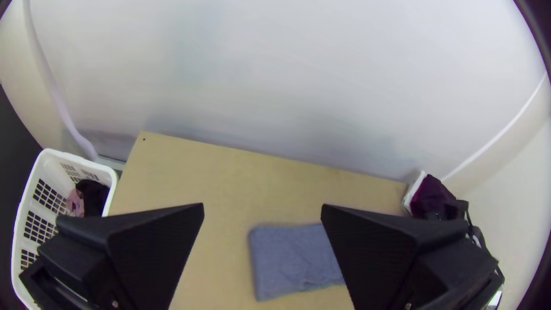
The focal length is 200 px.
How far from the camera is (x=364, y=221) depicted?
67mm

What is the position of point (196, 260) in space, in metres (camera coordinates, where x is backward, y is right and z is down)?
(-0.372, -0.143, 0.222)

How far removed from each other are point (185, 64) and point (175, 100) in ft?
0.410

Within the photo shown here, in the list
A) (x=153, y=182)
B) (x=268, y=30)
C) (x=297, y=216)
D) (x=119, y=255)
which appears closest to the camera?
(x=119, y=255)

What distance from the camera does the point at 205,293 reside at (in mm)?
338

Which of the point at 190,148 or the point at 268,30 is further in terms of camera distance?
the point at 190,148

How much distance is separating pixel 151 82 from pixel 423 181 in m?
0.954

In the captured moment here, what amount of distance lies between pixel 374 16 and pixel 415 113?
0.354 meters

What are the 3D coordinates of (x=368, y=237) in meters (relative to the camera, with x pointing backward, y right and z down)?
(-0.063, 0.041, 0.030)

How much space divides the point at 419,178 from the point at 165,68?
0.909 metres

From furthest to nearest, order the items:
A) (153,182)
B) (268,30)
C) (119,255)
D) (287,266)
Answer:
(153,182)
(287,266)
(268,30)
(119,255)

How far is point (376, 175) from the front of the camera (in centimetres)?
79.4

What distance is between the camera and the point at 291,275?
14.44 inches

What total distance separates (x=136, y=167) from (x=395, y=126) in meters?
0.771

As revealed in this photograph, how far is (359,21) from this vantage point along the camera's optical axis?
283 millimetres

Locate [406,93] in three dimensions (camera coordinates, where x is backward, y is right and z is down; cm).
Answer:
(-41.3, 39.3, -17.7)

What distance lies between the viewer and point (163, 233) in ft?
0.213

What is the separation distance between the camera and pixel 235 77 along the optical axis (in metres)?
0.432

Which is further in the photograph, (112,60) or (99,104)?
(99,104)

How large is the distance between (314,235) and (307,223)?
54 mm

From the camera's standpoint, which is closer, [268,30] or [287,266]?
[268,30]

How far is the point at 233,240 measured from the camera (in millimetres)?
417

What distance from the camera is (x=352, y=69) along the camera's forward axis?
38.7cm
